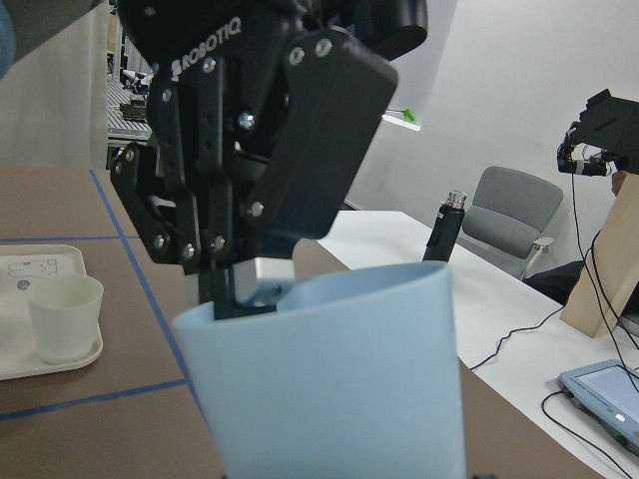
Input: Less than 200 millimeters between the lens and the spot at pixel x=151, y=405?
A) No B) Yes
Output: A)
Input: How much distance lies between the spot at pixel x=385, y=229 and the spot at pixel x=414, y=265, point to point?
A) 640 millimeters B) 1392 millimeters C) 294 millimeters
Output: B)
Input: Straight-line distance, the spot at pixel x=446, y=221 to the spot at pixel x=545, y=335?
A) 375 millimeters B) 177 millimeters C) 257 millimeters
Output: A)
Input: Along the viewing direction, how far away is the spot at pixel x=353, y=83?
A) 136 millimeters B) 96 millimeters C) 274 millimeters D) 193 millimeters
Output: A)
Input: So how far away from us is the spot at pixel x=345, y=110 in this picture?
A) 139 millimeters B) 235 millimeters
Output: A)
